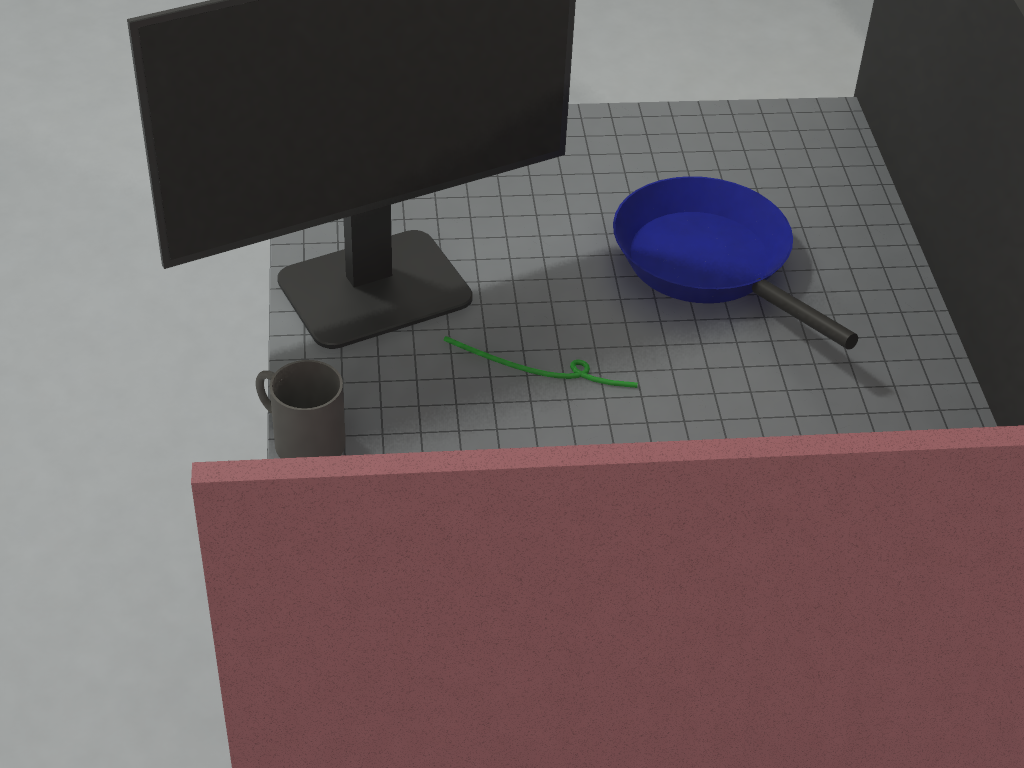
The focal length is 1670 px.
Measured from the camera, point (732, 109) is two hundred fifty-one centimetres away.
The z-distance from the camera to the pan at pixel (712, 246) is two hundred twenty-six centimetres.
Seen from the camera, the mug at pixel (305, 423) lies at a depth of one hundred eighty-nine centimetres.
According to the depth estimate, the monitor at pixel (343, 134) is one hundred ninety-eight centimetres from the camera.
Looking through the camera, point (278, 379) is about one hundred ninety-three centimetres away.
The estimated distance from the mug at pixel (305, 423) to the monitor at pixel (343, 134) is thirty-five centimetres.
